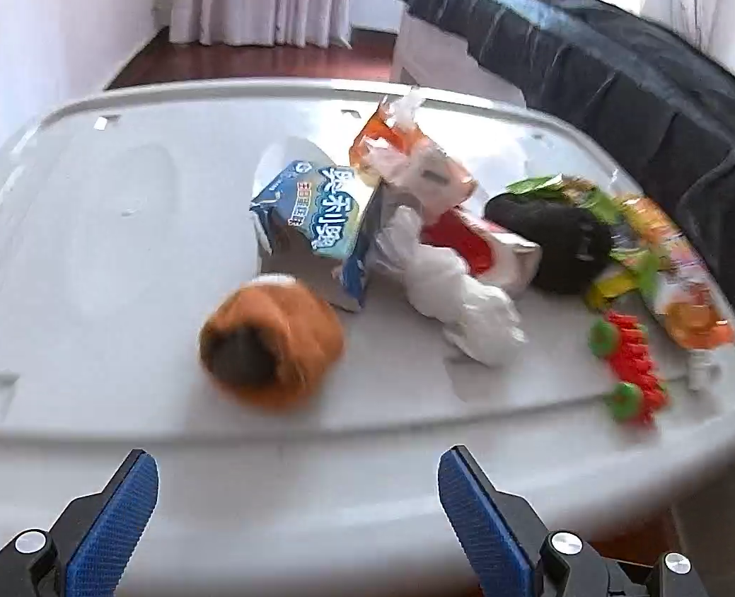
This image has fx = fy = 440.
What's the length of the vector from point (x=485, y=510) to point (x=532, y=299) (millimeters)? Digits only. Answer: 195
In this picture, how far from the camera is point (x=532, y=299) (millimeters)? Digits only. Answer: 257
In terms of distance to the camera, which is greater: point (x=134, y=56) or point (x=485, y=510)? Answer: point (x=134, y=56)
